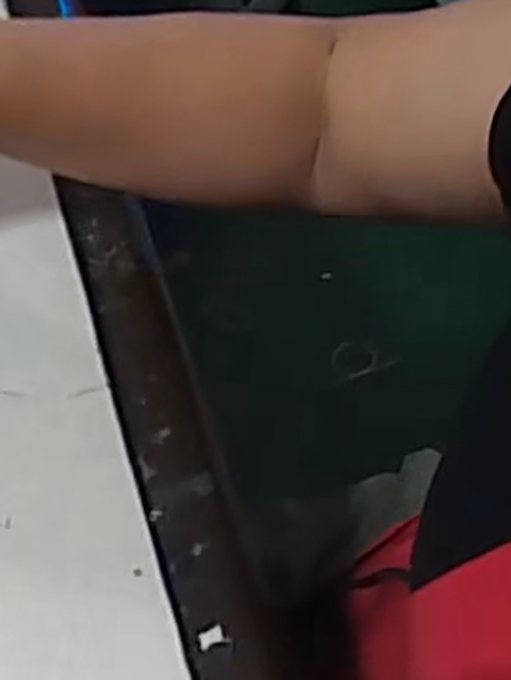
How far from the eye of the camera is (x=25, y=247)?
460 millimetres

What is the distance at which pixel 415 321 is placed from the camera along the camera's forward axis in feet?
4.223

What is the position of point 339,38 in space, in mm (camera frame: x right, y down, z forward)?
(35, -125, 414)

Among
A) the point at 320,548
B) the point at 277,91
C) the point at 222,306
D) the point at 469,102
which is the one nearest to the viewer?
the point at 469,102

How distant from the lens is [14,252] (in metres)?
0.459

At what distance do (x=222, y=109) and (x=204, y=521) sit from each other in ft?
0.543

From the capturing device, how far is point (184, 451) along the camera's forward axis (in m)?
0.431

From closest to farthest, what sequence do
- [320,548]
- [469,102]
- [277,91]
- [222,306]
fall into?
1. [469,102]
2. [277,91]
3. [320,548]
4. [222,306]

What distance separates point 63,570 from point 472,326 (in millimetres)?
953

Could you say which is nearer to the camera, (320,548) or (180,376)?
(180,376)

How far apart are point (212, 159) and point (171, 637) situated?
0.616 feet

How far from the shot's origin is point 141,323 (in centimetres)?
45.5

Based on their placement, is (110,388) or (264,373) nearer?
(110,388)

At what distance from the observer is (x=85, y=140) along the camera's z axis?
406mm

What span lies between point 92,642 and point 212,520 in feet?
0.213

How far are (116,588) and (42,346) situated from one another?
10.7 centimetres

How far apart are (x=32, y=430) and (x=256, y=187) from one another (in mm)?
137

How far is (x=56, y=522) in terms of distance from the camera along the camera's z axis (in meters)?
0.405

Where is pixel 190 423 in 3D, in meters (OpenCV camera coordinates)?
(-0.027, 0.035, 0.437)

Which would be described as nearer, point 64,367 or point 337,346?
point 64,367

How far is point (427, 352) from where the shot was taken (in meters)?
1.281

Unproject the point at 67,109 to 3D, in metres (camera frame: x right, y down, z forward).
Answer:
(-0.073, -0.090, 0.396)

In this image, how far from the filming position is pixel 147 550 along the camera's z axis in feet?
1.320
